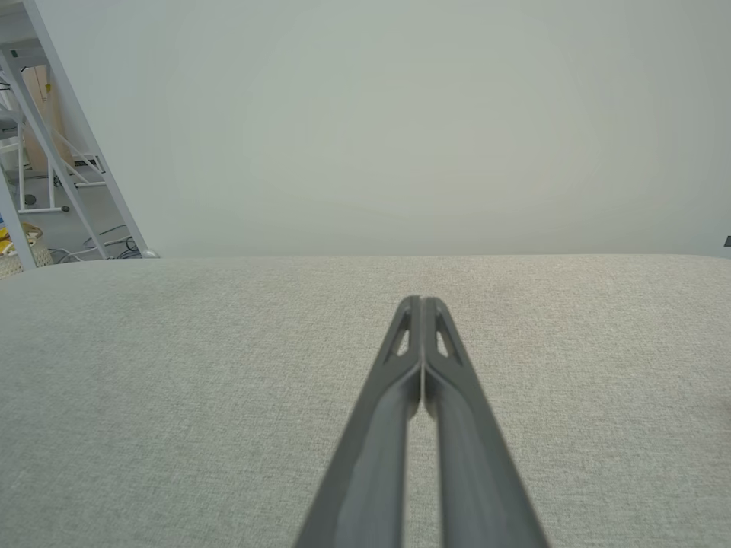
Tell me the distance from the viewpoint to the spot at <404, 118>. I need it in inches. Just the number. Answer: 22.7
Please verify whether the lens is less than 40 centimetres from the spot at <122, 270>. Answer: No
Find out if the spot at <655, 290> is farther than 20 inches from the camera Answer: No
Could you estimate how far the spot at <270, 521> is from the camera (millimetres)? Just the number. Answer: 214
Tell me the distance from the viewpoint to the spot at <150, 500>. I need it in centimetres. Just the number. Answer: 23.7
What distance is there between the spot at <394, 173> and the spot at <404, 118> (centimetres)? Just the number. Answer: 9.1
